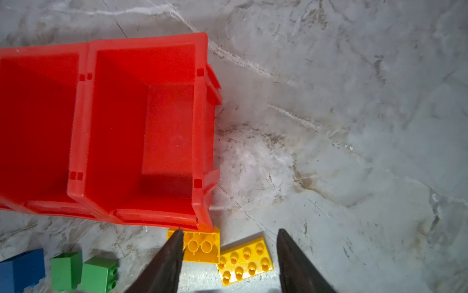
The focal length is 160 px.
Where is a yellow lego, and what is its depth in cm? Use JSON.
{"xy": [246, 260], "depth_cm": 19.1}
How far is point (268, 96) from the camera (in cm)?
20.9
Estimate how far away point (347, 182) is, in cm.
18.9
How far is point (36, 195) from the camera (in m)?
0.204
